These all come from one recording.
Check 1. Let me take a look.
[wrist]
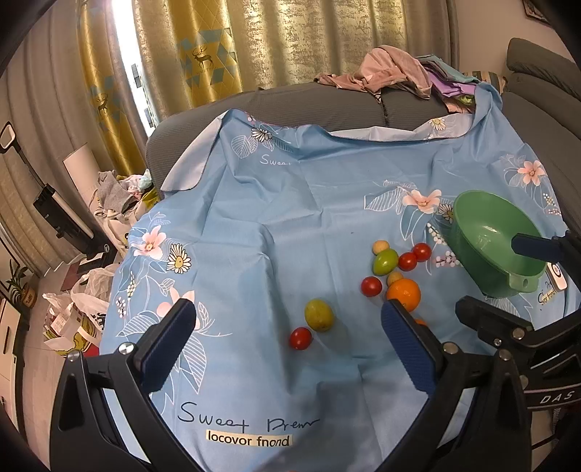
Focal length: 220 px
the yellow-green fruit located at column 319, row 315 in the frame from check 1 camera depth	25.3 centimetres
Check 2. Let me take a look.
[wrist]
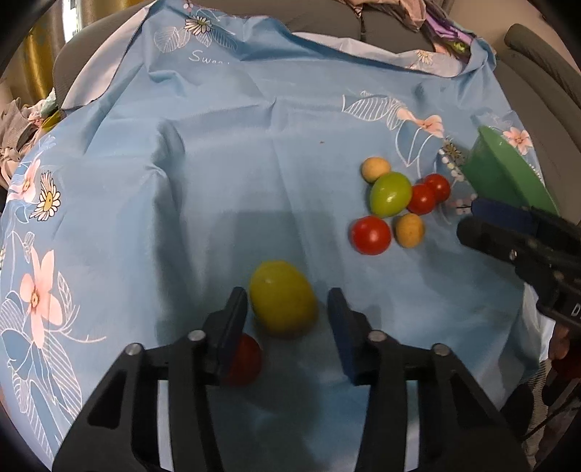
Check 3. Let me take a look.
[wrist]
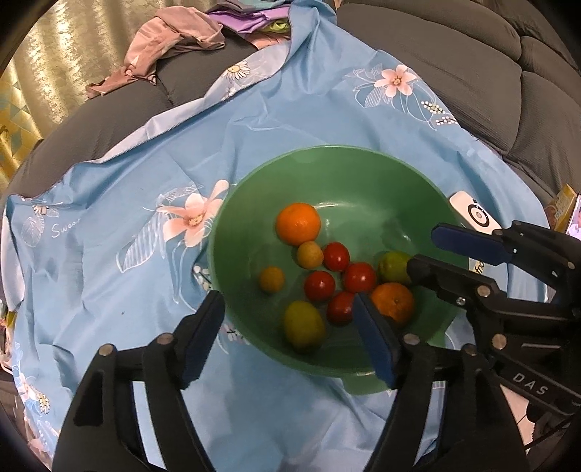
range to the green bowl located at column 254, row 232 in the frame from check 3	21.8 centimetres
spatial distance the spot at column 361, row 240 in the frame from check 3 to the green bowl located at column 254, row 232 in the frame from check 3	11.3 centimetres
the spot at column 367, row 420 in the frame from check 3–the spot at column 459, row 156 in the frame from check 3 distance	40.8 centimetres
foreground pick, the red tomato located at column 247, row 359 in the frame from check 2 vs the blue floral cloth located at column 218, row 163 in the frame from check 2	the red tomato
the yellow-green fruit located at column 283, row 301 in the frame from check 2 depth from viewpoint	10.1 centimetres
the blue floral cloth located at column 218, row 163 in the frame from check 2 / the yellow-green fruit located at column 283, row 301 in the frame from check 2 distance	13.8 centimetres
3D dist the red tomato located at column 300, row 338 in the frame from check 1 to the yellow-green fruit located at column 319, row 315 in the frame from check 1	3.5 centimetres
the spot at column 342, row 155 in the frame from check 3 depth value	21.8 centimetres
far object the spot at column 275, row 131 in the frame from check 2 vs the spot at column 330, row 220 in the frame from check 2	the spot at column 275, row 131 in the frame from check 2
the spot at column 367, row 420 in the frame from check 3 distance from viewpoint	12.9 centimetres
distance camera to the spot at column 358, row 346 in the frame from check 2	7.2 centimetres
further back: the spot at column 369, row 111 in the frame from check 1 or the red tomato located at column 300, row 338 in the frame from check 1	the spot at column 369, row 111 in the frame from check 1
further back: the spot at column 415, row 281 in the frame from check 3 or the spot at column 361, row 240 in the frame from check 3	the spot at column 361, row 240 in the frame from check 3
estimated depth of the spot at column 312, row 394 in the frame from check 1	18.3 centimetres
